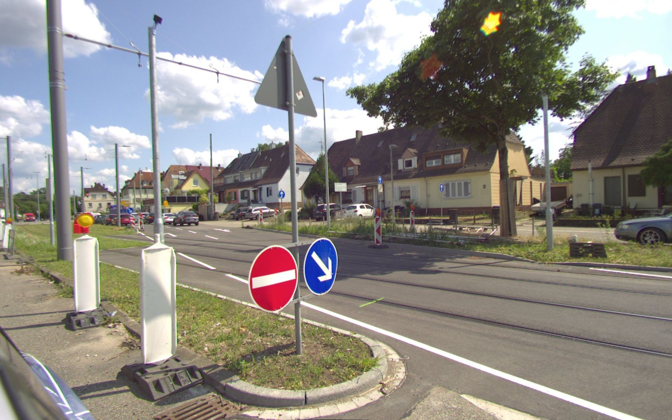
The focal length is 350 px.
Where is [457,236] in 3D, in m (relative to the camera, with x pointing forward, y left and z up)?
(12.66, -4.60, -0.97)

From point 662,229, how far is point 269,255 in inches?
475

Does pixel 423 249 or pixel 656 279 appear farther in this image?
pixel 423 249

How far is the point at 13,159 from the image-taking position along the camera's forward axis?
3101 cm

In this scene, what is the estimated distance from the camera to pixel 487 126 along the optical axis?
15257 millimetres

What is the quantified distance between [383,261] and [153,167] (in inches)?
244

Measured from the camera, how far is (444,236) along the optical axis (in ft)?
41.2

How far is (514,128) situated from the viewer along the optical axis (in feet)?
57.0

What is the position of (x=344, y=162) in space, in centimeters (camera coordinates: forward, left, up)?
(4155, -158, 529)

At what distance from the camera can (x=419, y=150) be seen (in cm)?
3430

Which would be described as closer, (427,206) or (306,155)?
(427,206)

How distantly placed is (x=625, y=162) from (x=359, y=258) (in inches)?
825

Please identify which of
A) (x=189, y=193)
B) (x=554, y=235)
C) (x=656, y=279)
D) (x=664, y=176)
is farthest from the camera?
(x=189, y=193)

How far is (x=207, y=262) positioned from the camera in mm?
10788

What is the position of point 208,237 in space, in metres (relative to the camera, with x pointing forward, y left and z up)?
(20.72, 7.25, -1.68)

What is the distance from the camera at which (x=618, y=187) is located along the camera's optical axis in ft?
72.4

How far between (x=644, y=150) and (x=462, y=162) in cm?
1141

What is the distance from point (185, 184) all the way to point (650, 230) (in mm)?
75225

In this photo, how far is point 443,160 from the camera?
3071 cm

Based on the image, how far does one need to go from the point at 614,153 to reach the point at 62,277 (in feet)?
93.8

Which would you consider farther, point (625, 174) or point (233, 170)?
point (233, 170)

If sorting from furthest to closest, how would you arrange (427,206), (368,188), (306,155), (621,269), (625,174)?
(306,155)
(368,188)
(427,206)
(625,174)
(621,269)

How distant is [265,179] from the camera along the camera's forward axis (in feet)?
168
